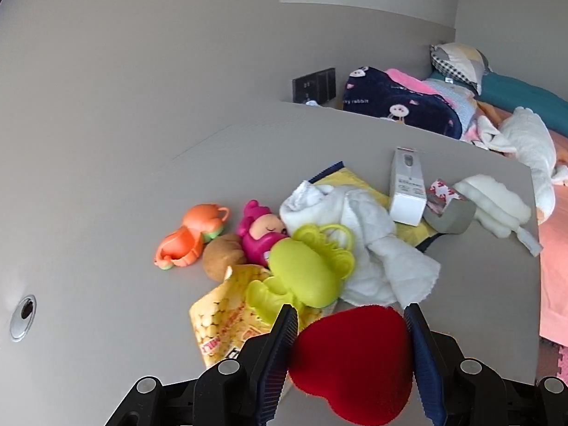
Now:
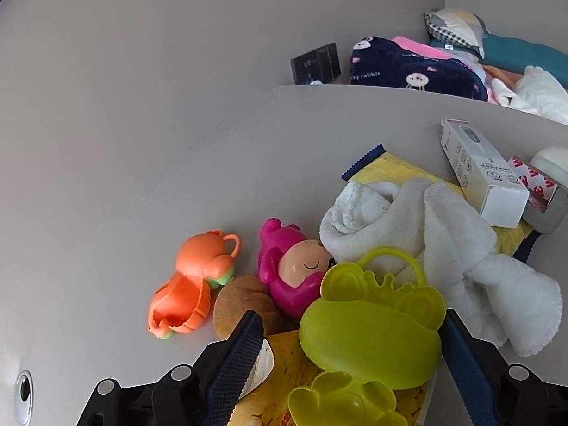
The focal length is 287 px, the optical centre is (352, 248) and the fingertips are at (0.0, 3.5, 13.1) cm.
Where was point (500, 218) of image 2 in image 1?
[403, 217]
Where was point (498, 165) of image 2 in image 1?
[413, 182]
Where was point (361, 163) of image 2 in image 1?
[324, 173]
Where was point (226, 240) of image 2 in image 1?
[220, 210]
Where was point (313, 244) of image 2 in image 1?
[275, 217]
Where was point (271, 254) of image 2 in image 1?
[247, 220]
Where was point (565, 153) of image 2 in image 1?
[488, 180]
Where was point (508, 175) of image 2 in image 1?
[416, 188]
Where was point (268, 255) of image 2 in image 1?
[245, 220]
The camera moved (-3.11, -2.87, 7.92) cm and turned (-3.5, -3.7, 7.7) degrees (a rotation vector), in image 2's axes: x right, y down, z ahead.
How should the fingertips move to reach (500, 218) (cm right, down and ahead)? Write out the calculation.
Match in image 1: (403, 217)
Lens distortion: too large to triangulate
Depth by eye ≈ 14.6 cm
Right of the camera ≈ 8.4 cm
Down from the camera ≈ -1.7 cm
Offset = (right, down, depth) − fingertips = (8.4, -1.7, 14.6) − (0.0, 3.5, 13.1) = (8.4, -5.2, 1.5) cm
Would the fingertips close on that exact spot? no
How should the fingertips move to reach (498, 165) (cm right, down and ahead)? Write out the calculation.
Match in image 1: (413, 182)
Lens distortion: too large to triangulate
Depth by eye ≈ 15.7 cm
Right of the camera ≈ 9.1 cm
Down from the camera ≈ -5.2 cm
Offset = (right, down, depth) − fingertips = (9.1, -5.2, 15.7) − (0.0, 3.5, 13.1) = (9.1, -8.7, 2.6) cm
Would the fingertips close on that exact spot? no
